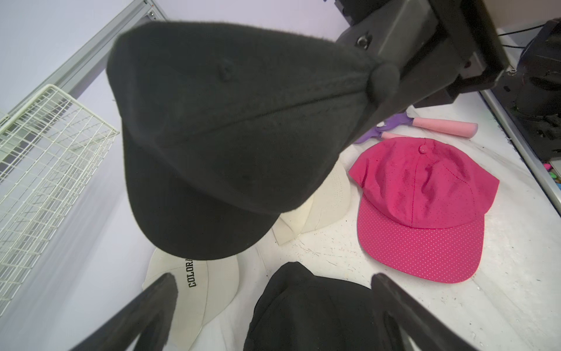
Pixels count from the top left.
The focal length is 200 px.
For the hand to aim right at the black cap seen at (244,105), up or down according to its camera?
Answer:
Go up.
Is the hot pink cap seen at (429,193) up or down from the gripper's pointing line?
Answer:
Shift down.
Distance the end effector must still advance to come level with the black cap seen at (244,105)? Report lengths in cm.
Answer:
Approximately 0.9 cm.
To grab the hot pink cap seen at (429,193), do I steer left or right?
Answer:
Right for the hot pink cap seen at (429,193).
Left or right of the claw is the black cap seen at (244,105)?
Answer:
left
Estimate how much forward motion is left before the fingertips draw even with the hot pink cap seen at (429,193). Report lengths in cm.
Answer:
21.2 cm from the fingertips.
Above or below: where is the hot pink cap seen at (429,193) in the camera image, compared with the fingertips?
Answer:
The hot pink cap seen at (429,193) appears above the fingertips in the camera image.
